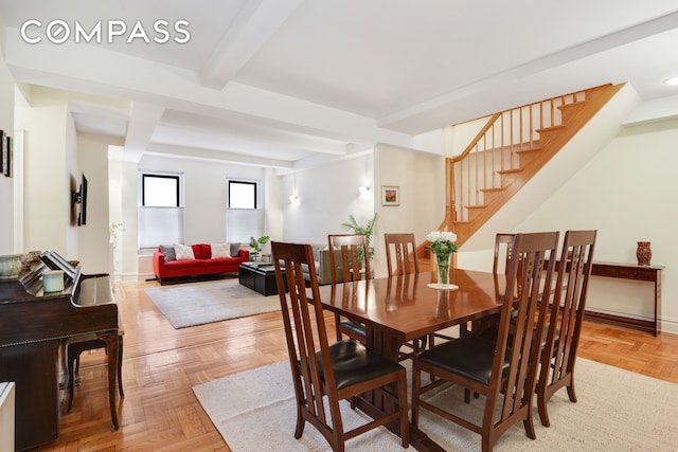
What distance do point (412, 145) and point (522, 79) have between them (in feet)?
6.75

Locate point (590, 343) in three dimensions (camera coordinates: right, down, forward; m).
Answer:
(2.45, 1.14, 3.27)

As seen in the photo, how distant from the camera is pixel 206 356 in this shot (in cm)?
297

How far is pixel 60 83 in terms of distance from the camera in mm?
2666

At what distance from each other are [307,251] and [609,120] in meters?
3.98

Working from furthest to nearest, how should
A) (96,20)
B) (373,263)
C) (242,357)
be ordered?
1. (373,263)
2. (242,357)
3. (96,20)

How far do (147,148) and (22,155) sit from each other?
3.02 m

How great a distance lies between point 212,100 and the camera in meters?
3.19

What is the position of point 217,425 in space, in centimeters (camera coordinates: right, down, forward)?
(-70, 114, 193)

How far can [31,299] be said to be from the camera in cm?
171

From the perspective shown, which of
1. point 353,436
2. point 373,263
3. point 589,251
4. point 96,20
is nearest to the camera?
point 353,436

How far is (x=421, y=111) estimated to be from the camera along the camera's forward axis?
12.9ft

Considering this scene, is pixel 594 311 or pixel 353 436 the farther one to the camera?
pixel 594 311

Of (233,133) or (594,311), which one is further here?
(233,133)

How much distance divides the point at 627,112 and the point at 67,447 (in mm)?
5609

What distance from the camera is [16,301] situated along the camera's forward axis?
1.68m

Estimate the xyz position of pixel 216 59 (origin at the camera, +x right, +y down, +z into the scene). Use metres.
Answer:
(-0.98, -1.33, 2.69)

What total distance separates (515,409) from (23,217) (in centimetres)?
449

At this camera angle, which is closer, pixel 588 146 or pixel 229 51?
pixel 229 51

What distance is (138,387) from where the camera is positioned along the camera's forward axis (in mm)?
2396

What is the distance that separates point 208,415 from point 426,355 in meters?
1.37

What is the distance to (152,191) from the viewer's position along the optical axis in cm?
735

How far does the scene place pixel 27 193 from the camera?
340 centimetres
